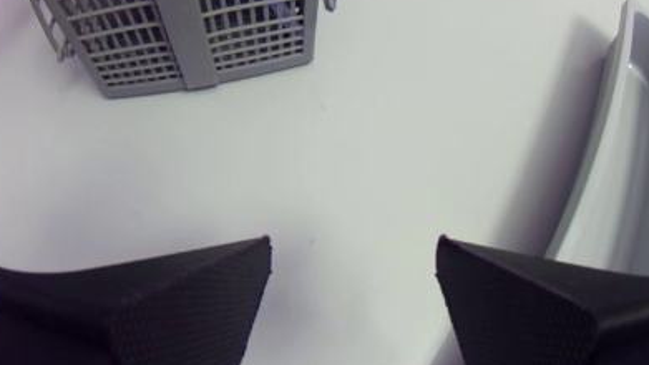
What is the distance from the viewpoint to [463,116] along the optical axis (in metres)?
0.229

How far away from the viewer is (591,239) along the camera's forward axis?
0.658 feet

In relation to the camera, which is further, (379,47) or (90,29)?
(379,47)

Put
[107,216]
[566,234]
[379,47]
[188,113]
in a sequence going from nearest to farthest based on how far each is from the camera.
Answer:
[566,234] → [107,216] → [188,113] → [379,47]

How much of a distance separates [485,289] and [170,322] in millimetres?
68

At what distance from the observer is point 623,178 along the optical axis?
219 mm

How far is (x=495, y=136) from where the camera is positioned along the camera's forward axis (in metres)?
0.225

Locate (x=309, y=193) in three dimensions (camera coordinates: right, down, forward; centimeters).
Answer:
(-0.8, 0.6, 20.5)

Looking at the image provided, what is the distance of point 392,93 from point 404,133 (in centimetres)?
2.9

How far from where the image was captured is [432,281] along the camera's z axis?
19.0 centimetres

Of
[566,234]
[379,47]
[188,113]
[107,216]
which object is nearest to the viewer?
[566,234]

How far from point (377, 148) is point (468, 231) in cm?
7.1

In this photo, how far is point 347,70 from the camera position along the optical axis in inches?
9.32

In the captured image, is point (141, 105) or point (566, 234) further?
point (141, 105)

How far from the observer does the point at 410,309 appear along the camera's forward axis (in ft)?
0.605

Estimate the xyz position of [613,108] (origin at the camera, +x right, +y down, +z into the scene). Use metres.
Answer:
(0.176, -0.042, 0.178)

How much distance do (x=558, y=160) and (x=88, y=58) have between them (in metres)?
0.303

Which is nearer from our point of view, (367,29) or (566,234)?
(566,234)

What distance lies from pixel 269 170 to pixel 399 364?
125 mm

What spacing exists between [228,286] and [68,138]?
0.634 ft

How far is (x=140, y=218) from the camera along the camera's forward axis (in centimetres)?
19.3

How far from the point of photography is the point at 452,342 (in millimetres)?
178

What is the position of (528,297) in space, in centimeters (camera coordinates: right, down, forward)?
(3.7, 2.2, 6.1)
